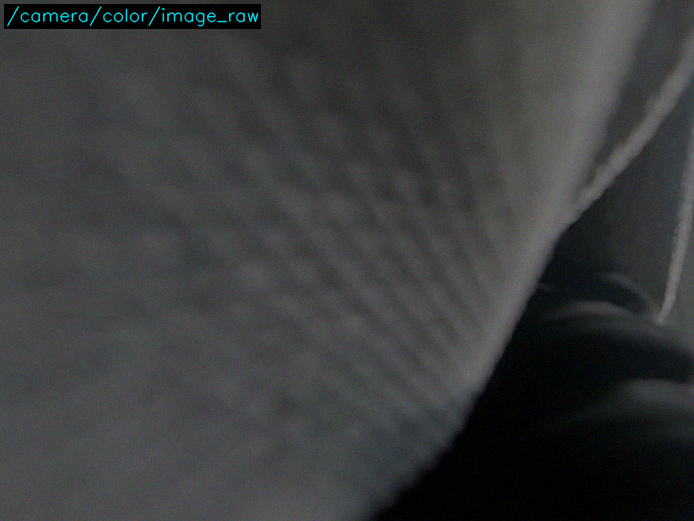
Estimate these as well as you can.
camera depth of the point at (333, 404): 4.9 centimetres
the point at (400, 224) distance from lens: 4.3 centimetres
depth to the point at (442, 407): 5.4 centimetres
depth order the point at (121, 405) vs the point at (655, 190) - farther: the point at (655, 190)
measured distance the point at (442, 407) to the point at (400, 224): 2.7 centimetres
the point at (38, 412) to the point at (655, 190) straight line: 10.3 centimetres
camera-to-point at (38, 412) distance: 3.8 centimetres
